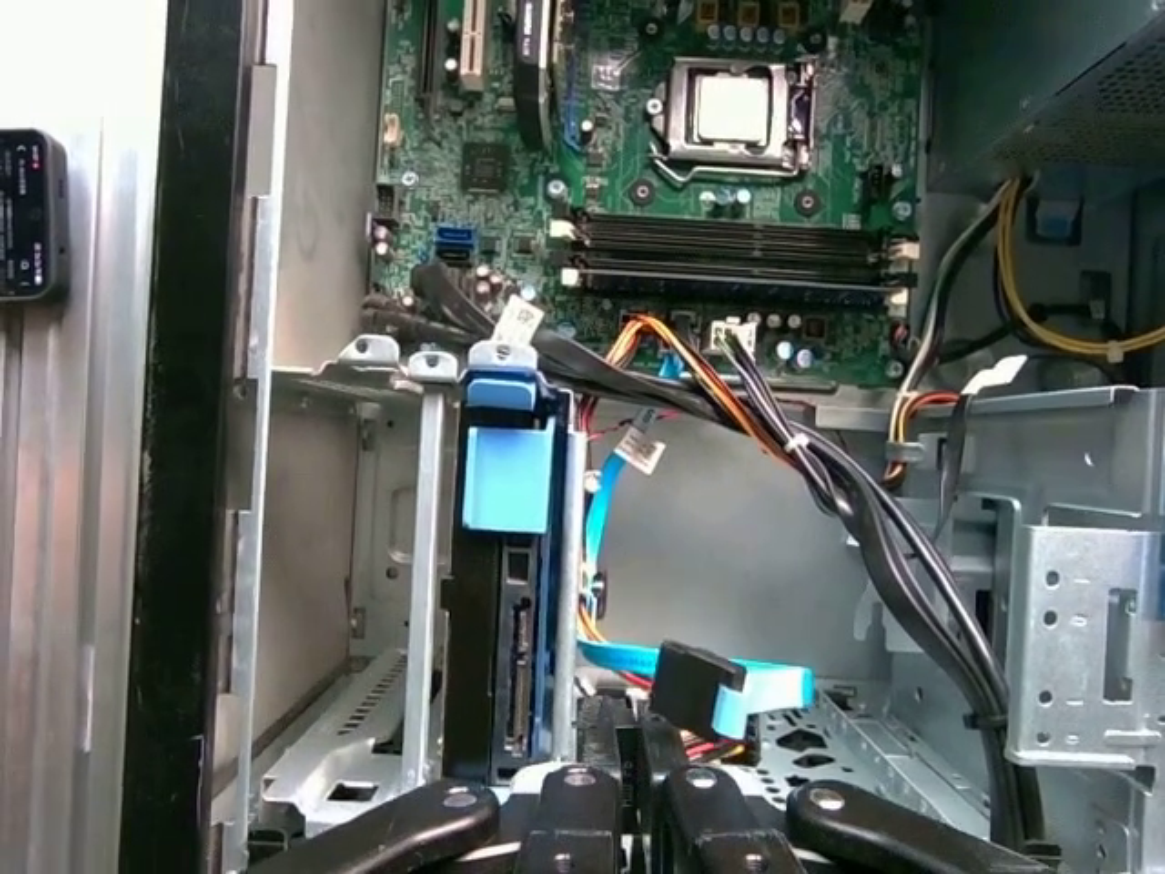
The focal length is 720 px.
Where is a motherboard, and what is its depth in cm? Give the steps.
Pixel: (698, 164)
Opposite edges: (377, 193), (914, 193)
Span in pixels = 914 - 377 = 537 px
Real span ~ 24.2 cm
Depth = focal length * real span / span in pixels = 720 * 24.2 / 537 = 32.4 cm
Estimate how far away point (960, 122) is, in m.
0.31
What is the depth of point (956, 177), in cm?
31.8
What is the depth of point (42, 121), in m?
0.34
